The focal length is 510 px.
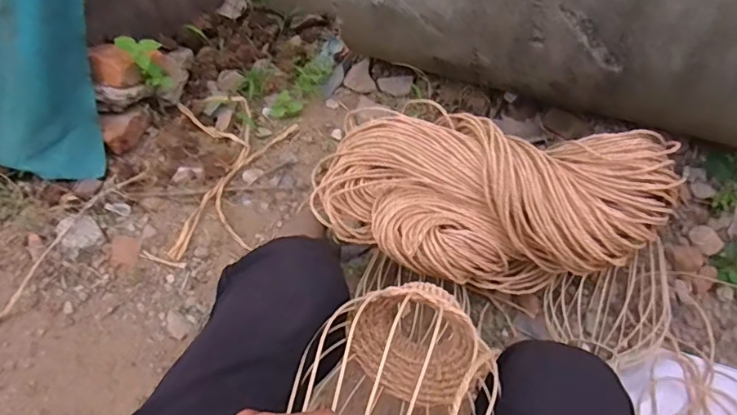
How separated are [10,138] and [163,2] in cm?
45.7

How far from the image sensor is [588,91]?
92.8 centimetres

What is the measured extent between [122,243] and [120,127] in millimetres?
269

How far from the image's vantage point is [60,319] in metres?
0.880

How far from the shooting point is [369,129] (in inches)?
32.88

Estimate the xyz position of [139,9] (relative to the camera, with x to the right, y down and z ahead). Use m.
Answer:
(-0.518, -0.448, 1.150)

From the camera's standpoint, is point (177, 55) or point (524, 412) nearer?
point (524, 412)

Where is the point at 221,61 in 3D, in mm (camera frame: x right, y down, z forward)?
(-346, -344, 1200)

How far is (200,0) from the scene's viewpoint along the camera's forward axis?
1.311 metres

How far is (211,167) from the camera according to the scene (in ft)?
3.400

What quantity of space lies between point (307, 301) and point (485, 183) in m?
0.395

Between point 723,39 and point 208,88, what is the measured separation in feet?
3.317

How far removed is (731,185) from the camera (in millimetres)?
1047

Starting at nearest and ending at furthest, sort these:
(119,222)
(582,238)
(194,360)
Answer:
(194,360), (582,238), (119,222)

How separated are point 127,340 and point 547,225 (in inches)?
27.74

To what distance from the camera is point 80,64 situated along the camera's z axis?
97.3cm

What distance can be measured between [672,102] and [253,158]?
2.605ft

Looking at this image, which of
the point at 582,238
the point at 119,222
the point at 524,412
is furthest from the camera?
the point at 119,222

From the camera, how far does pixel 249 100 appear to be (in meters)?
1.171

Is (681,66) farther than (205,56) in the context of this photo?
No

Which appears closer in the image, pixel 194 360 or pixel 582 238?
pixel 194 360

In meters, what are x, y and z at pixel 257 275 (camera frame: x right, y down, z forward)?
(-0.094, 0.058, 0.433)

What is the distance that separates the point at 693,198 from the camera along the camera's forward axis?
1029 mm
